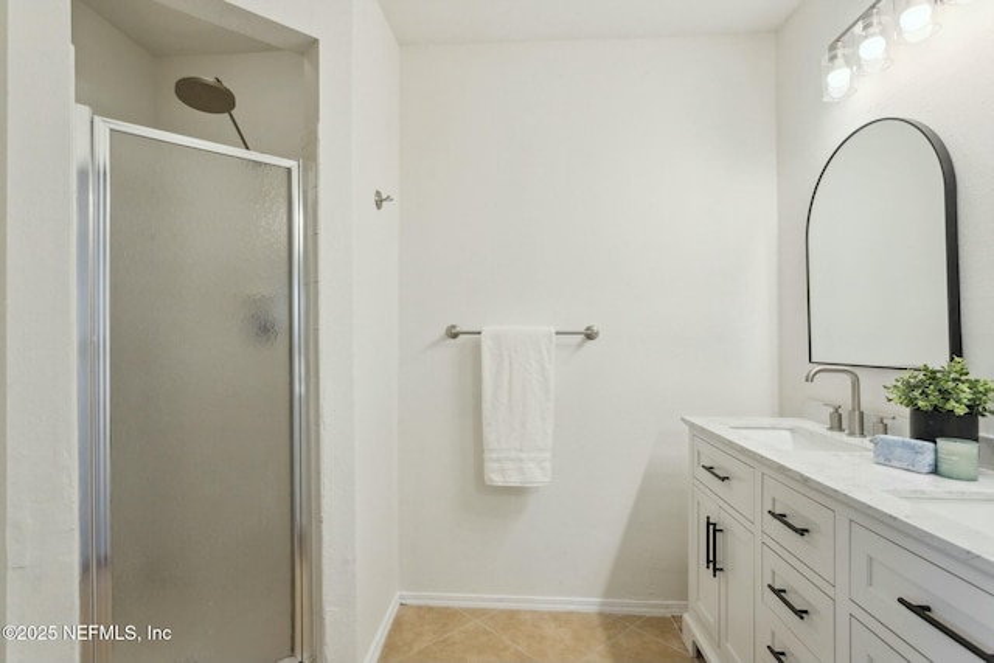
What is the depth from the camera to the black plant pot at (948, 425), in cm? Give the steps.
Opposite edges: (909, 424), (979, 430)
Physical span parallel to the image plane ≈ 15.1 cm
Span in pixels = √((979 − 909)² + (430 − 424)²) = 70 px
Focal length ≈ 440 px
Distance = focal length × physical span / span in pixels = 440 × 15.1 / 70 = 94.9 cm
